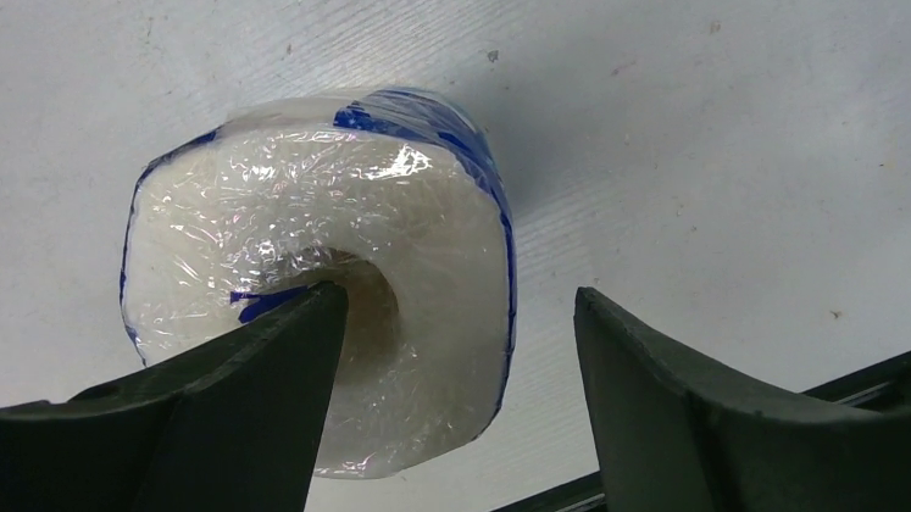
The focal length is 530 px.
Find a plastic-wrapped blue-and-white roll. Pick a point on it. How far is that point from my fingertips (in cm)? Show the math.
Where the fingertips would meet: pixel (456, 295), depth: about 14.9 cm
Plastic-wrapped blue-and-white roll: pixel (339, 189), depth: about 12.4 cm
Forward = object depth - fingertip depth = 12.4 - 14.9 = -2.5 cm
Right of the fingertips: about -2.7 cm
Down from the fingertips: about -2.8 cm
Straight-line distance = sqrt(forward^2 + right^2 + down^2) = sqrt((-2.5)^2 + (-2.7)^2 + (-2.8)^2) = 4.6 cm
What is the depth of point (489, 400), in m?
0.142
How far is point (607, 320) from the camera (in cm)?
11.2
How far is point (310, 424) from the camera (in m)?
0.119
